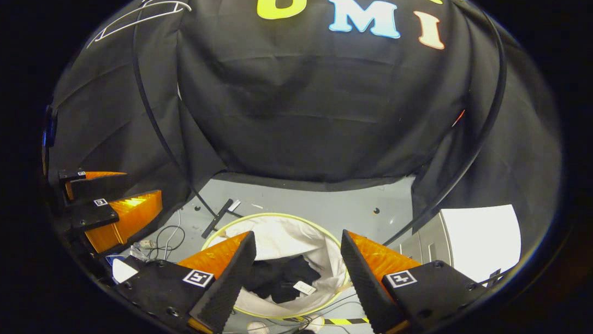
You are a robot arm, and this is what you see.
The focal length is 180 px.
The camera sees the point at (369, 279) at a depth of 70 mm.
The point at (274, 74) appears at a camera distance of 716 mm.
The camera sees the point at (300, 209) at a depth of 1160 mm.
